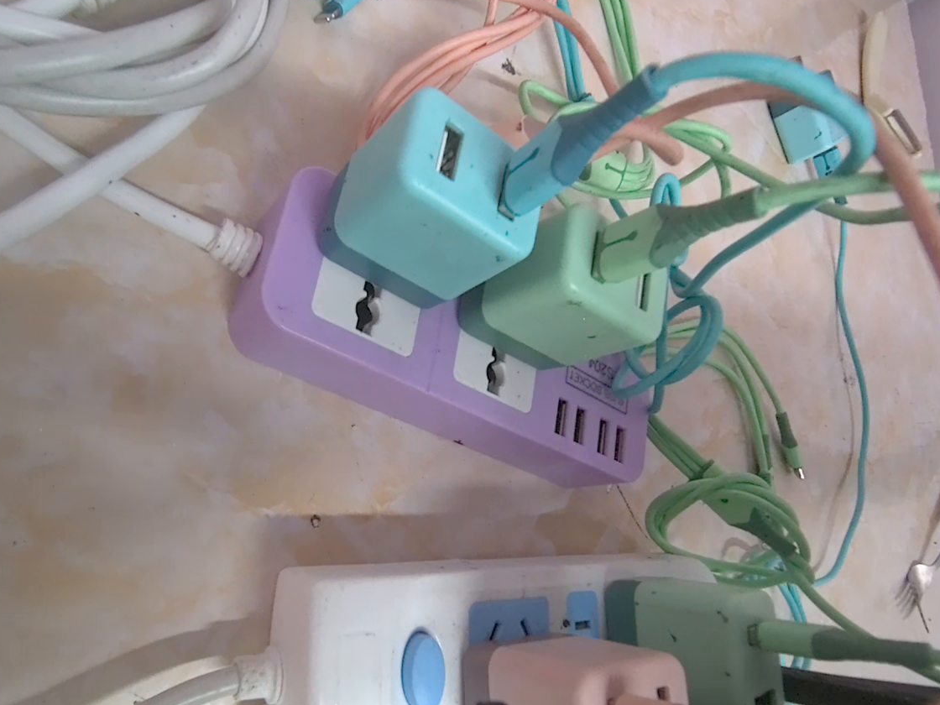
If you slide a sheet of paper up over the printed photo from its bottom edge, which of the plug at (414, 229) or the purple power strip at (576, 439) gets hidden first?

the purple power strip

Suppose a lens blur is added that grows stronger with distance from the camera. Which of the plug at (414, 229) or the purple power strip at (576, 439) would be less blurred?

the plug

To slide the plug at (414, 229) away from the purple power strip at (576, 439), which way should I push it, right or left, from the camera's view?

left

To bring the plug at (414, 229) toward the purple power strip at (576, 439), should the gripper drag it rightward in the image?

yes

